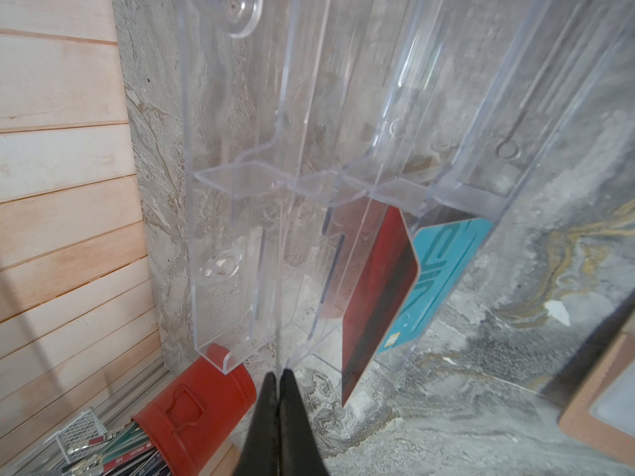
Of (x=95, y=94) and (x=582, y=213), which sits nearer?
(x=582, y=213)

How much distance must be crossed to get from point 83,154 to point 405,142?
0.344 metres

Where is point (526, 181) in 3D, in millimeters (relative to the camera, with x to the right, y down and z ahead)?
(90, -24, 132)

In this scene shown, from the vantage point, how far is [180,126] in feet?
0.755

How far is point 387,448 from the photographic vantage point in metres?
0.245

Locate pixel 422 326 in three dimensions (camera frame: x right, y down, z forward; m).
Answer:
(0.061, 0.050, 0.172)

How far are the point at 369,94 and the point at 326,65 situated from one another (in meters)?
0.030

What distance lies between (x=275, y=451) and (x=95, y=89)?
364 millimetres

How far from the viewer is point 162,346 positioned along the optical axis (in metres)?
0.487

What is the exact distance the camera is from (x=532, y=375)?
162 mm

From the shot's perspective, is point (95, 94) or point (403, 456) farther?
point (95, 94)

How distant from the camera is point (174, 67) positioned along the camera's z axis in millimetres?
208

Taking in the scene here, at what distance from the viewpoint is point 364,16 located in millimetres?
135

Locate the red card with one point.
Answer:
[376, 305]

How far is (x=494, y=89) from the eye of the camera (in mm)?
125

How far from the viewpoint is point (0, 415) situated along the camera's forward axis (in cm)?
31.5

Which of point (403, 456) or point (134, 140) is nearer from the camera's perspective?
point (403, 456)

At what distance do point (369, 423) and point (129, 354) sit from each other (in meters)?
0.465
